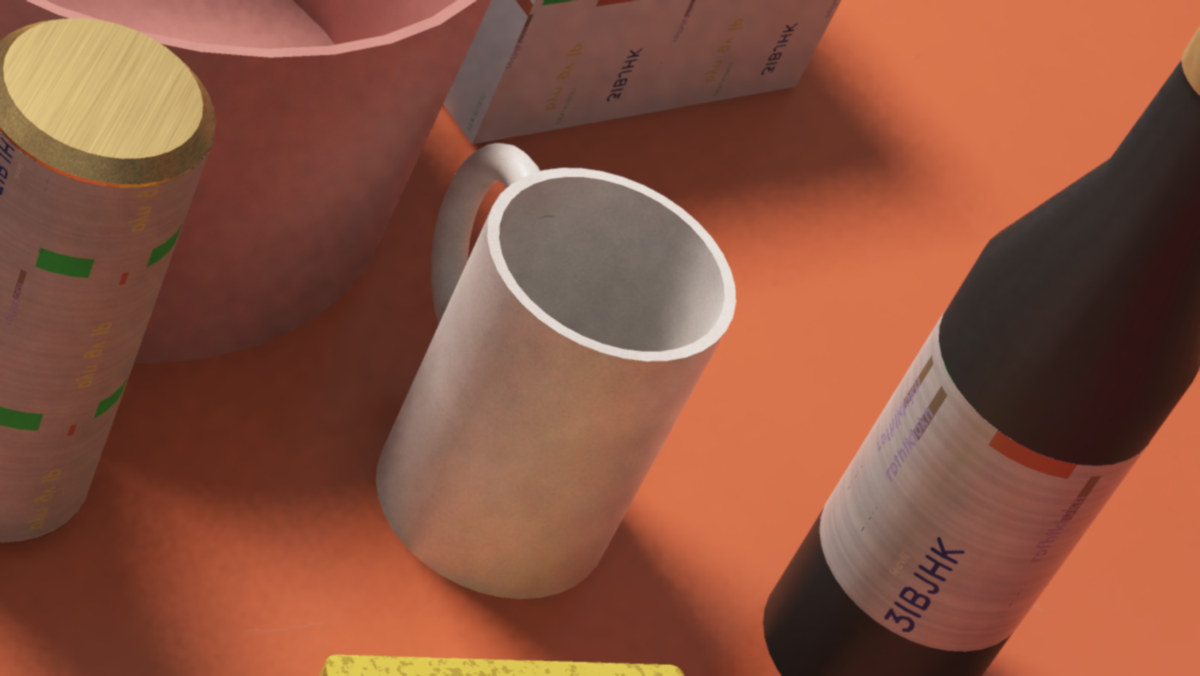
Please compute the straight-line distance between the surface at (x=529, y=478) and the mug at pixel (x=537, y=397). Report lengths in inches. Straight line: 1.1 in.
How far from the camera would you say the mug at pixel (x=537, y=397) is in inches? Roughly 28.7 in.
Is the surface at (x=609, y=42) further away from the camera than the surface at (x=529, y=478)? Answer yes or no. Yes.
Identify the one closer to the camera: the surface at (x=800, y=325) or the surface at (x=586, y=506). I'd say the surface at (x=586, y=506).
